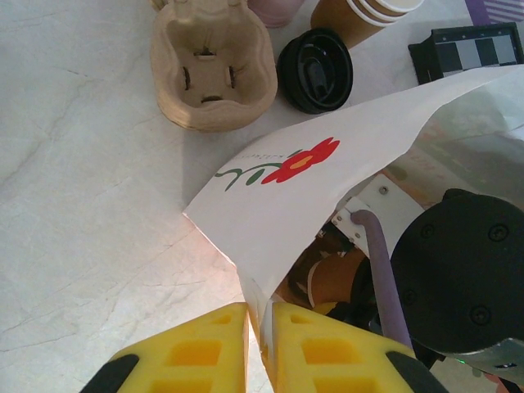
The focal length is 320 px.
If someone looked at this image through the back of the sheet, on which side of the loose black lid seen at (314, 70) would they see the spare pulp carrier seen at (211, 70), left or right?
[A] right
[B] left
A
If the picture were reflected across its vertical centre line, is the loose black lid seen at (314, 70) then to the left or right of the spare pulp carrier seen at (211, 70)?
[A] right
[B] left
B
